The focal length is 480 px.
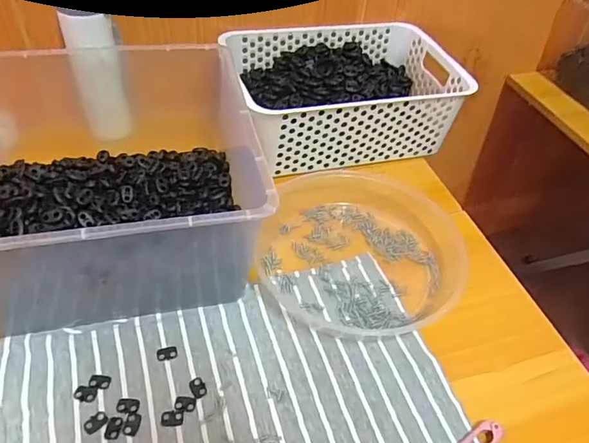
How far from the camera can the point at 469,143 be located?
101.8 centimetres

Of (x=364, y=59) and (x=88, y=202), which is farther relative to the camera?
(x=364, y=59)

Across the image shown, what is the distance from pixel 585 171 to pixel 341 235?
2.353ft

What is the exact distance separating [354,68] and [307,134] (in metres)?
0.184

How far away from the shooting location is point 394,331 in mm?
480

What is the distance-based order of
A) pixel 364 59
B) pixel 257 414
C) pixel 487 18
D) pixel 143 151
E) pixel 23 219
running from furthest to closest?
1. pixel 487 18
2. pixel 364 59
3. pixel 143 151
4. pixel 23 219
5. pixel 257 414

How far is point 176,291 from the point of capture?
0.490m

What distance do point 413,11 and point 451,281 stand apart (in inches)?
24.93

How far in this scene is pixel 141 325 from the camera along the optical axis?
463 mm

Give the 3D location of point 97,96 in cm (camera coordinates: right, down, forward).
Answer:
(-24.5, -15.6, 59.9)

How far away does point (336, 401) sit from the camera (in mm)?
428

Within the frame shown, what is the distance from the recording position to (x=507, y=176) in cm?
117.3

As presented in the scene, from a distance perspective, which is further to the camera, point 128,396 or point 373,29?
point 373,29

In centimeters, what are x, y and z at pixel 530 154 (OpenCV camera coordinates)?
(54.2, -15.4, 110.5)

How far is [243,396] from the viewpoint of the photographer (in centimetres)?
42.4

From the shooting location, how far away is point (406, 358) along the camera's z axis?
46.1 cm

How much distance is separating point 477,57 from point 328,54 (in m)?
0.314

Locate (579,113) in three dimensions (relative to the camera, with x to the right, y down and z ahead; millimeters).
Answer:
(497, -188, 839)

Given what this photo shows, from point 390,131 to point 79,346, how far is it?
44.2cm

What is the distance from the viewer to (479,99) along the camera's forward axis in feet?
3.146

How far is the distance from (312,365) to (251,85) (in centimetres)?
42.1

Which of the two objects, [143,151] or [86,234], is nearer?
[86,234]

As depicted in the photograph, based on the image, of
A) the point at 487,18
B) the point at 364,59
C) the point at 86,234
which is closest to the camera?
the point at 86,234
